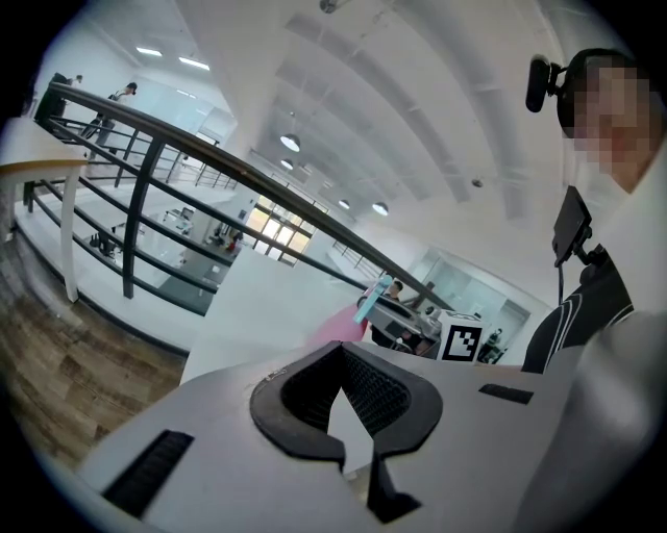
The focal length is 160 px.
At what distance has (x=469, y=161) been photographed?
93.10 inches

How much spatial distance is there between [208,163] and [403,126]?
3965 millimetres

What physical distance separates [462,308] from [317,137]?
723.5 centimetres

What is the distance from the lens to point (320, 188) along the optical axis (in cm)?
629.8

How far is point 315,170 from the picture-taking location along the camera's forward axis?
18.992 ft

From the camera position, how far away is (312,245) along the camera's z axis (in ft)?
22.508

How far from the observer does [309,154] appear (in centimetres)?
542.8

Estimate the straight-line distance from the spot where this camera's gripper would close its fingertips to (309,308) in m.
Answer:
0.396

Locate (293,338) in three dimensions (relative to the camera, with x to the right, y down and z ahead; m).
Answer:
(-0.096, 0.163, 0.322)

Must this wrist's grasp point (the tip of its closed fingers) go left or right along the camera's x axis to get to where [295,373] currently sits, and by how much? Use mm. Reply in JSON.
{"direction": "left", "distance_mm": 28}

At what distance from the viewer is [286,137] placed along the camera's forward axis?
2.930 metres

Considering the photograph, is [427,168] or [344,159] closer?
[427,168]

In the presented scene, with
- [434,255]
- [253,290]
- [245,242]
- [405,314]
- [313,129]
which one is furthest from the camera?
[245,242]

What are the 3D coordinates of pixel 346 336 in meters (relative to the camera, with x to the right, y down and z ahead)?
(0.014, 0.108, 0.225)

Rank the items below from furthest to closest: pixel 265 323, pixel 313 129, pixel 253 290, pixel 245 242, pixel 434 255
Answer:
pixel 245 242 > pixel 434 255 > pixel 313 129 > pixel 253 290 > pixel 265 323

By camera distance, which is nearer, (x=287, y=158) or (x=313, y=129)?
(x=313, y=129)

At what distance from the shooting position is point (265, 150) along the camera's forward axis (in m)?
5.070

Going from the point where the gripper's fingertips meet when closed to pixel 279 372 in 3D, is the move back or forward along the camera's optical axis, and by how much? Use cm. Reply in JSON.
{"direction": "back", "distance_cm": 4.3}

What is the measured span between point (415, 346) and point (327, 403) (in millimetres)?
177

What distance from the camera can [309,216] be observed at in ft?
2.217

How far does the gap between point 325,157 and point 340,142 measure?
118.0 cm

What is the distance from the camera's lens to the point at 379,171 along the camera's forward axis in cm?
459.3

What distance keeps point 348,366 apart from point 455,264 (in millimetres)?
5865

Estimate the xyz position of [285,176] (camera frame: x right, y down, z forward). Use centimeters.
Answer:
(-219.5, -376.3, 598.6)

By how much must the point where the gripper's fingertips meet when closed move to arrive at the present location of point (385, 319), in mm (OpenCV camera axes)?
(63, 26, 110)

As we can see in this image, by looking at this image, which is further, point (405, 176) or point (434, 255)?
point (434, 255)

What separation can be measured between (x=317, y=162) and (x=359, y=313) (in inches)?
269.21
